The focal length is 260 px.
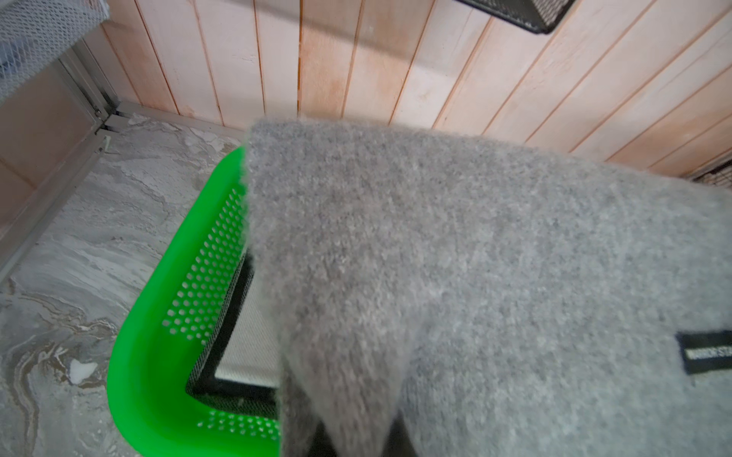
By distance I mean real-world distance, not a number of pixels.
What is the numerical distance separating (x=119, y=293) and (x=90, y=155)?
0.191 m

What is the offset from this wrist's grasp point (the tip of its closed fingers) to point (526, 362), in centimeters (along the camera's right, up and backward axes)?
(6.8, 0.1, -1.0)

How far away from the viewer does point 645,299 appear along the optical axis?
0.384 feet

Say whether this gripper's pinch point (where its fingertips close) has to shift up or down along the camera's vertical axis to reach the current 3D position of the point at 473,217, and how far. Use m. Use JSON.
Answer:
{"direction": "up", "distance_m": 0.057}

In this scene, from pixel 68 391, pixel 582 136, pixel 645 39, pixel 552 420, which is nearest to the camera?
pixel 552 420

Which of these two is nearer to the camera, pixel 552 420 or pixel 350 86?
pixel 552 420

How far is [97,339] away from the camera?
244mm

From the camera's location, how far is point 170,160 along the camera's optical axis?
0.343 m

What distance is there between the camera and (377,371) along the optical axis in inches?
3.60

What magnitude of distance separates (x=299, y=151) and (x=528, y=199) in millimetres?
119

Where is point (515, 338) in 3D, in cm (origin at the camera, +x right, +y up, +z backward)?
(6.5, -4.1, -10.7)

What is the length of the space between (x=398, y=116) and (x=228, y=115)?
0.259 metres

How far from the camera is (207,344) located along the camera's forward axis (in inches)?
8.49

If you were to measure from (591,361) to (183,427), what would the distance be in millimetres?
229

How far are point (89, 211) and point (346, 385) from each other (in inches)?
14.81

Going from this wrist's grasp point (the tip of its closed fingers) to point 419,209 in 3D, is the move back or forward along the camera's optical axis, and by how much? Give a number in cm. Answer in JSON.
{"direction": "forward", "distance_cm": 2.4}

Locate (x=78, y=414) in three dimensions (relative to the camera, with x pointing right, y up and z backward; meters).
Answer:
(-0.242, -0.146, -0.219)

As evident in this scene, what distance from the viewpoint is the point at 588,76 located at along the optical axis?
12.05 inches

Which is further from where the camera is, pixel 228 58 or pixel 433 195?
pixel 228 58

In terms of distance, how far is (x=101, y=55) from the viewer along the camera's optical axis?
339 mm

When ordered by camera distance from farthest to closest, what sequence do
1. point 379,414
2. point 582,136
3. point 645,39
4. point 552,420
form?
point 582,136 > point 645,39 > point 552,420 > point 379,414

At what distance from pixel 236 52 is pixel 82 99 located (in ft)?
0.755

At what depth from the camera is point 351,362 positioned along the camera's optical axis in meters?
0.095

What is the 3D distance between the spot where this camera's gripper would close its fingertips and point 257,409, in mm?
147

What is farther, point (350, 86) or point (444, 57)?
point (350, 86)

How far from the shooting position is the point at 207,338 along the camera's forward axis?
235 mm

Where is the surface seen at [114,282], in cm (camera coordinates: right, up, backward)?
(-25.7, -4.8, -26.7)
